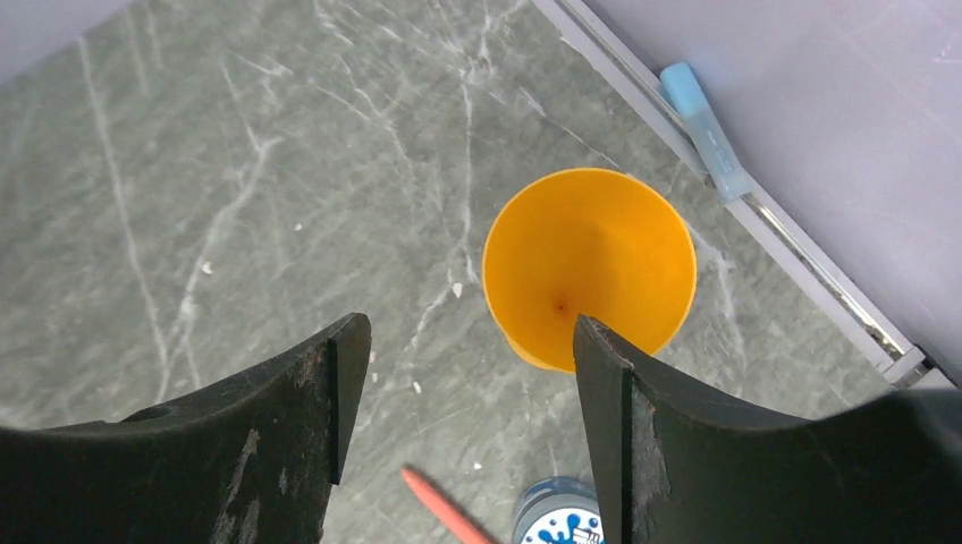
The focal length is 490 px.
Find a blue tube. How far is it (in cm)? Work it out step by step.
Location: (703, 132)
Edge pixels: (669, 66), (741, 197)
Apparent size = √((741 - 669)² + (197 - 66)²) = 149 px
Actual size ≈ 11.9 cm
Depth = focal length · actual size / apparent size = 490 · 11.9 / 149 = 39.1 cm
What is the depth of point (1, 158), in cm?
40.4
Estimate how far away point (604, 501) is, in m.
0.12
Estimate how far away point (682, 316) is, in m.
0.18
